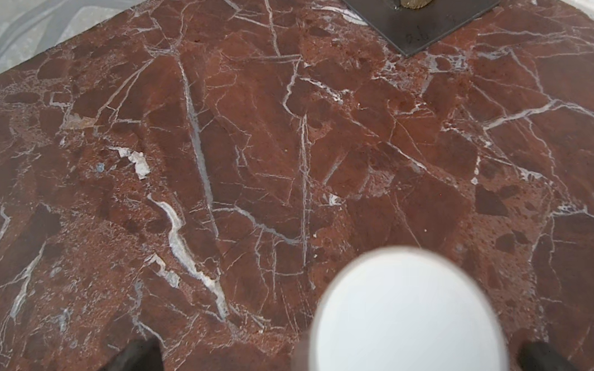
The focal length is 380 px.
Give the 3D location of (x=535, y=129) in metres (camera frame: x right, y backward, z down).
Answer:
(0.218, -0.319, -0.048)

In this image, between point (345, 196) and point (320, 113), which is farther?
point (320, 113)

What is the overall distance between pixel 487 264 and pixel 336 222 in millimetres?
118

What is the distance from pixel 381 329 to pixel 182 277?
25.4 centimetres

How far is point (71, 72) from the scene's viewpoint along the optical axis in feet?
1.435

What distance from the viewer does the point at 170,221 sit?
0.332 metres

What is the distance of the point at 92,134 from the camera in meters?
0.389

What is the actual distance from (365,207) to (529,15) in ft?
0.969

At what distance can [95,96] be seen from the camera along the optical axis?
414 millimetres

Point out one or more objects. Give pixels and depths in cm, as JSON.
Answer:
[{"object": "white cap", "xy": [409, 360], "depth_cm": 7.5}]

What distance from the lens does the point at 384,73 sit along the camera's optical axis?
37.5cm

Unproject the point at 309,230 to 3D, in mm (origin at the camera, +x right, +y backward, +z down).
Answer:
(12, -308, 32)

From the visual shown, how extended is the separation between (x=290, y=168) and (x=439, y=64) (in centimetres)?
18.8

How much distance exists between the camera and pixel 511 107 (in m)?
0.334

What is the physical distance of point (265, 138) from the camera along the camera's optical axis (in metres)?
0.358

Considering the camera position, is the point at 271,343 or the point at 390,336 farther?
the point at 271,343

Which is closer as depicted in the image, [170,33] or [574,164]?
[574,164]

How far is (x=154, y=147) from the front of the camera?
371 millimetres
